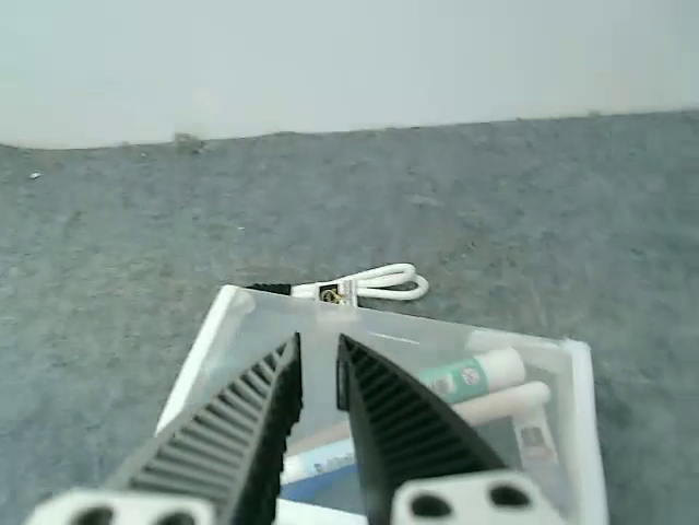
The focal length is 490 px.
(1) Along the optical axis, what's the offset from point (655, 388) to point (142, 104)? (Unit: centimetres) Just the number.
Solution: 24.3
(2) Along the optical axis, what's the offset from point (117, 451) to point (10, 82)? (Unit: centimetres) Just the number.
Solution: 24.2
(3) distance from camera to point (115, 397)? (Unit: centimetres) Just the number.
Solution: 35.7
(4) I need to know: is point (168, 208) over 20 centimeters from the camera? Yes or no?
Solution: yes
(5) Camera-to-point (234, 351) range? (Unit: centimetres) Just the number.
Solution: 33.6
